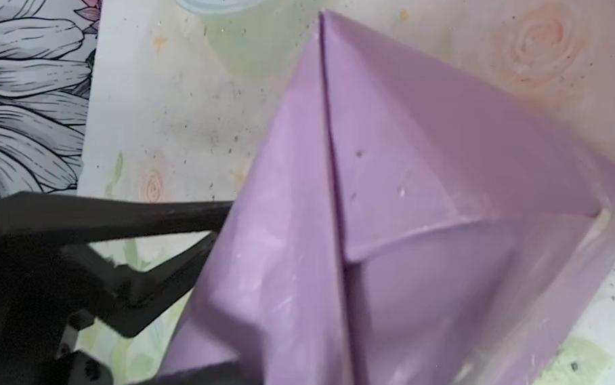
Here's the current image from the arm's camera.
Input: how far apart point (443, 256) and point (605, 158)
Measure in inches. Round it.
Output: It comes to 5 inches.
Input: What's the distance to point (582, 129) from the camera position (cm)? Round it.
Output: Maybe 18 centimetres.
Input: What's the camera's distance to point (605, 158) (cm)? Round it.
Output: Looks like 17 centimetres.
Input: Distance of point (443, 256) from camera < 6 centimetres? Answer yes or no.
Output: No.
